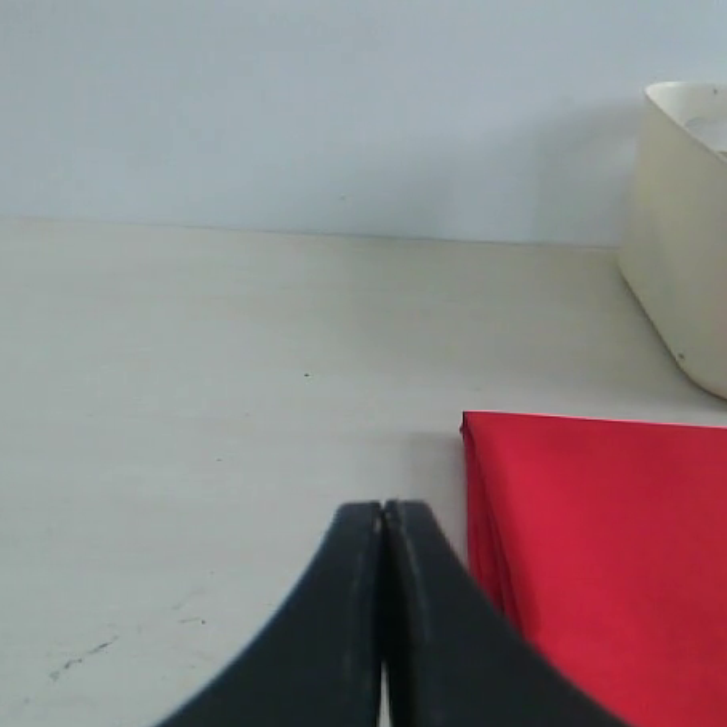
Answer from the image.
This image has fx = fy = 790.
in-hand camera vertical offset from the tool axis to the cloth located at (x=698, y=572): down: 5.4 in
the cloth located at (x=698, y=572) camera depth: 13.3 in
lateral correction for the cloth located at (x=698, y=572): right
